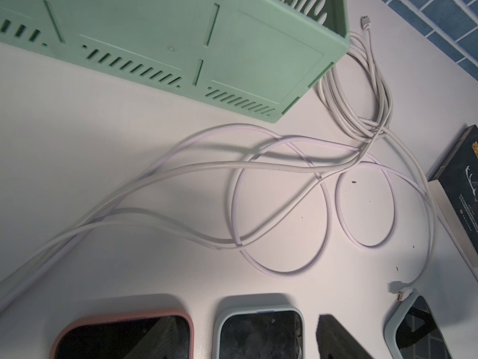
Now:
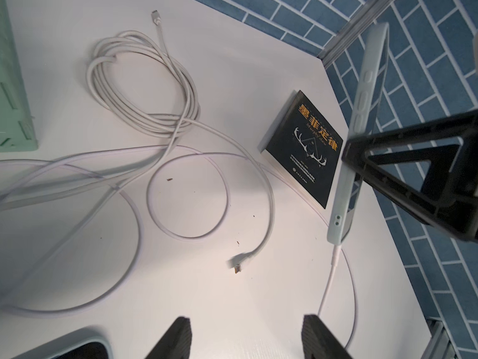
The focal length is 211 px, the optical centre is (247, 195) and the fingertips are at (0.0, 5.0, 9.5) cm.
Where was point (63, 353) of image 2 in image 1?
[276, 311]
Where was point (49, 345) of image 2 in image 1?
[261, 297]
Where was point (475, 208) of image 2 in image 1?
out of view
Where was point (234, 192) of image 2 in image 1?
[401, 214]
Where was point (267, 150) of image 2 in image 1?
[439, 182]
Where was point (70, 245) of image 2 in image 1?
[283, 215]
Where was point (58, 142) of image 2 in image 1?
[286, 121]
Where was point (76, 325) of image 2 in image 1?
[278, 288]
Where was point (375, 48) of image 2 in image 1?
out of view
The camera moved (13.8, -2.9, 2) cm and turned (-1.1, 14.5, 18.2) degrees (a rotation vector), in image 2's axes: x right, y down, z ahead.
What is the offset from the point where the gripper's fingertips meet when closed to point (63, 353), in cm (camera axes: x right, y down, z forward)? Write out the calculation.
Same point in image 1: (276, 311)
Lens distortion: small
With the camera's turn undone = (276, 311) rotated by (1.1, -14.5, -18.2) degrees = (256, 297)
Parallax in x = 256 - 63 = 193 px
Pixels from centre = 256 - 247 = 9 px
Depth = (focal length * move right - pixels from centre * move ahead) / parallax = (211 * 13.8 - 9 * 2) / 193 = (2911.8 - 18) / 193 = 2893.8 / 193 = 15.0 cm
Right of the camera ≈ -13.2 cm
Down from the camera ≈ 10.6 cm
Offset = (right, down, depth) - fingertips = (-13.2, 10.6, 15.0) - (0.0, 5.0, 9.5) = (-13.2, 5.6, 5.5) cm
Between the fingers? no
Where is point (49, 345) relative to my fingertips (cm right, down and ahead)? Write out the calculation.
Same point in image 1: (261, 297)
Lens distortion: small
With the camera's turn undone = (261, 297) rotated by (1.1, -14.5, -18.2) degrees = (239, 291)
Parallax in x = 239 - 49 = 190 px
Pixels from centre = 239 - 247 = -8 px
Depth = (focal length * move right - pixels from centre * move ahead) / parallax = (211 * 13.8 - (-8) * 2) / 190 = (2911.8 - (-16)) / 190 = 2927.8 / 190 = 15.4 cm
Right of the camera ≈ -14.6 cm
Down from the camera ≈ 10.3 cm
Offset = (right, down, depth) - fingertips = (-14.6, 10.3, 15.4) - (0.0, 5.0, 9.5) = (-14.6, 5.3, 5.9) cm
Between the fingers? no
